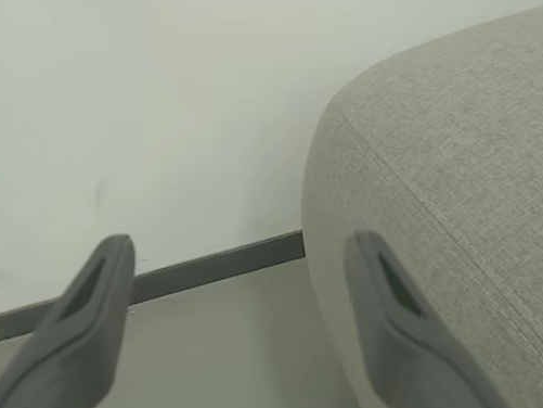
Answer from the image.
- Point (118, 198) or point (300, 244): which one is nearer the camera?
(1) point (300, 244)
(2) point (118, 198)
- 2
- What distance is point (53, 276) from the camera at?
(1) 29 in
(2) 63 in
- 1
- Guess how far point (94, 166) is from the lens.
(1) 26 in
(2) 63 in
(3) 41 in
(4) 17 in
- 1
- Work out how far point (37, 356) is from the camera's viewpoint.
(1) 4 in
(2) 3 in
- 2
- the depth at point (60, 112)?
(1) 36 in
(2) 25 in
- 2
